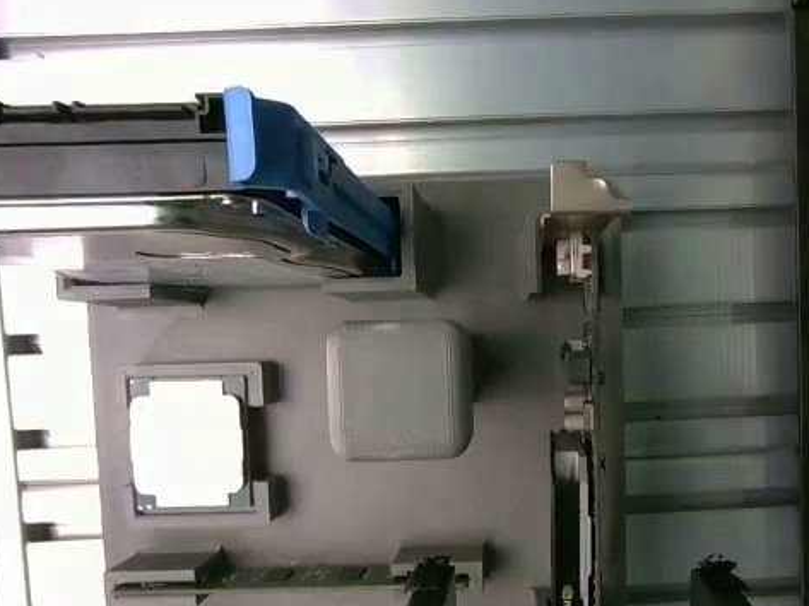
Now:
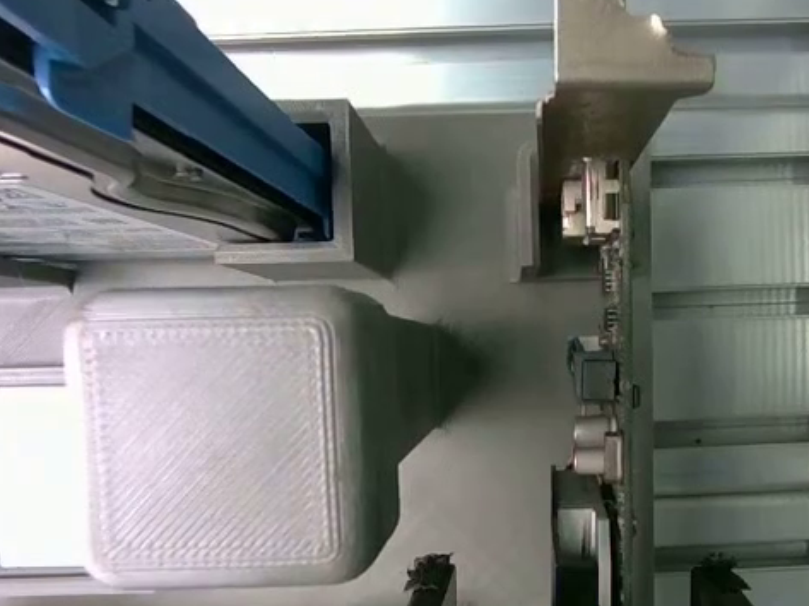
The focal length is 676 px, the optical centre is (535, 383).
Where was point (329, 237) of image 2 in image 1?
[397, 272]
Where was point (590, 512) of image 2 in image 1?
[575, 453]
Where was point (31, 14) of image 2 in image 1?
[312, 197]
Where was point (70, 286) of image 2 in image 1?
[203, 305]
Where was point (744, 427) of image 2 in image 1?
[692, 406]
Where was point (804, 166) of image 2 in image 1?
[736, 214]
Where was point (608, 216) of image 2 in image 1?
[584, 267]
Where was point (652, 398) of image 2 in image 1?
[623, 385]
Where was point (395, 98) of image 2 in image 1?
[436, 167]
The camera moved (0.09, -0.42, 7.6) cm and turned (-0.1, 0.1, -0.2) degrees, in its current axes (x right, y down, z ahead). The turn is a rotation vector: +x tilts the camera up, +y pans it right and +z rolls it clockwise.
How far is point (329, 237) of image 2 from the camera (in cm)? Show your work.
Same point in image 1: (397, 272)
Lens distortion: small
Without the rotation = (397, 272) rotated by (0.1, -0.1, 0.2) degrees = (396, 270)
Disparity in x = 396 − 329 = 67 px
Pixels from centre = 396 − 535 = -139 px
Depth = (focal length × move right − pixels from centre × move ahead) / disparity = (676 × 0.09 − (-139) × 7.6) / 67 = (60.84 − (-1056.4)) / 67 = 1117.24 / 67 = 16.7 cm
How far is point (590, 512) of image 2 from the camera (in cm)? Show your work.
Same point in image 1: (575, 453)
Lens distortion: small
Without the rotation = (575, 453) rotated by (0.1, -0.1, 0.2) degrees = (574, 452)
Disparity in y = 452 − 512 = -60 px
Pixels from centre = 452 − 383 = 69 px
Depth = (focal length × move down − pixels from centre × move ahead) / disparity = (676 × (-0.42) − 69 × 7.6) / (-60) = (-283.92 − 524.4) / (-60) = -808.32 / (-60) = 13.5 cm
